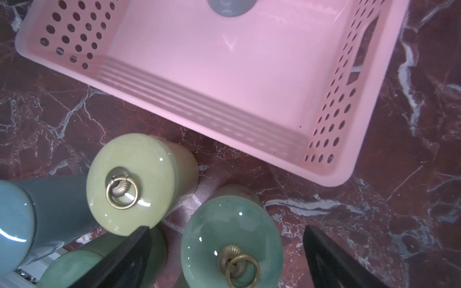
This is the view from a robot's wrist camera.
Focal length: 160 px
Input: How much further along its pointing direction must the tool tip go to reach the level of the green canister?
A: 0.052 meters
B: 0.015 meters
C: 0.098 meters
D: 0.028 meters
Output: B
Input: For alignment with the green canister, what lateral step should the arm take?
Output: right: 0.004 meters
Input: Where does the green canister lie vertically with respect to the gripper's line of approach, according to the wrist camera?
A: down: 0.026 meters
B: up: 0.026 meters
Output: A
